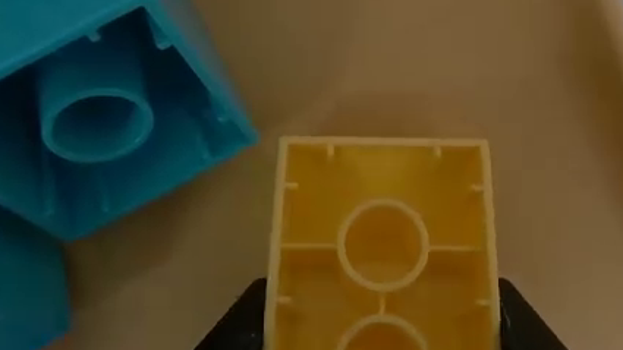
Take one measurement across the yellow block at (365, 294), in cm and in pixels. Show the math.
True span ≈ 3.2 cm
Endpoints: (267, 294), (497, 294)
Span in the image = 497 - 267 = 230 px
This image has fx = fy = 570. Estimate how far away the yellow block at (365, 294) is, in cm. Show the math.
Distance = focal length · true span / span in the image = 570 · 3.2 / 230 = 7.9 cm
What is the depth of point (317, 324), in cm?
8.2
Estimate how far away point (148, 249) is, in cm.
9.7
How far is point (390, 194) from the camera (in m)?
0.088
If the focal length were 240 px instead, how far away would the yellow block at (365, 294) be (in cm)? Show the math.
Distance = focal length · true span / span in the image = 240 · 3.2 / 230 = 3.3 cm
